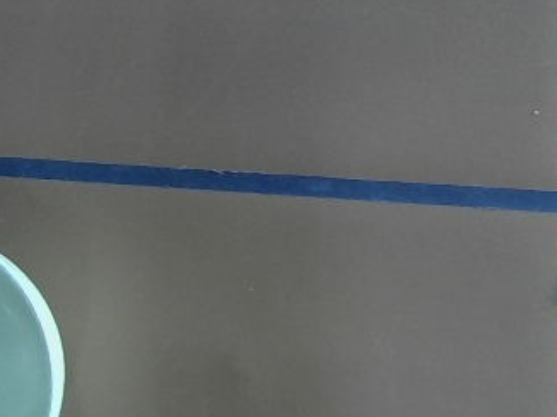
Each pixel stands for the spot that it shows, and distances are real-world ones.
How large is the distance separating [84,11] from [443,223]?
206 mm

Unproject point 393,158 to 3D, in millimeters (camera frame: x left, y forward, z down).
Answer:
(-55, 379, -24)

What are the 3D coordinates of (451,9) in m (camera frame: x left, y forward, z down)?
(-0.084, 0.378, -0.096)

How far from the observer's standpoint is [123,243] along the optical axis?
0.390 meters

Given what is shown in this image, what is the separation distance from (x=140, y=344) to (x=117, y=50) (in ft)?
0.480

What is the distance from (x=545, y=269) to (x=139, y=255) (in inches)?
7.65

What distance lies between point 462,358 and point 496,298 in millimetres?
32

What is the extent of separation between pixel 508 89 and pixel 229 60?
13.5cm

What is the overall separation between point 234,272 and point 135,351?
0.204 ft

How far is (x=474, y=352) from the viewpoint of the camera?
0.374 metres

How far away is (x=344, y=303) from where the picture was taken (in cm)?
38.0

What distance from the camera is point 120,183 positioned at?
15.38 inches

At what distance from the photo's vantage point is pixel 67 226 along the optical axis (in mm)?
393

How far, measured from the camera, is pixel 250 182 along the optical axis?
0.385m

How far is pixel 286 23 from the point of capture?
38.5 cm

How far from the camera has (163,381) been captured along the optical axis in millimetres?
387

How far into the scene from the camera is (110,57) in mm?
392

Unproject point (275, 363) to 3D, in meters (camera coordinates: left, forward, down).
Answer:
(0.001, 0.382, 0.074)
